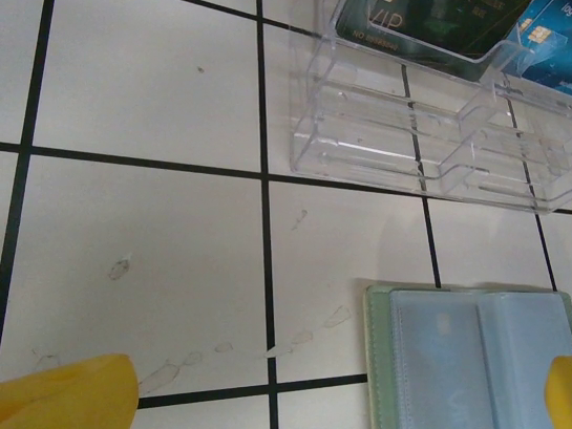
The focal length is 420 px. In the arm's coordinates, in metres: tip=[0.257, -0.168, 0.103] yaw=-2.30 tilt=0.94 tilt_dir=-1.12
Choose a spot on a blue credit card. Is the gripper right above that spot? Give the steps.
Blue credit card: at (558, 23)
Going straight down, the gripper lands at: (233, 382)
Gap right in the image: about 0.134 m
Gap up in the image: about 0.177 m
Image right, in the arm's axes = (cos(yaw), sin(yaw)) = (cos(-2.30), sin(-2.30)) = (-0.666, -0.746)
Image up, in the arm's axes = (-sin(yaw), cos(yaw)) = (0.746, -0.666)
Move = gap right * image right + gap up * image up = 0.134 * (-0.666, -0.746) + 0.177 * (0.746, -0.666) = (0.043, -0.218) m
New position = tip + move = (0.257, -0.168) + (0.043, -0.218) = (0.300, -0.386) m
Length of the move = sqrt(0.043^2 + (-0.218)^2) = 0.222 m
Lined up (within 0.02 m)? 0.222 >= 0.02, so no
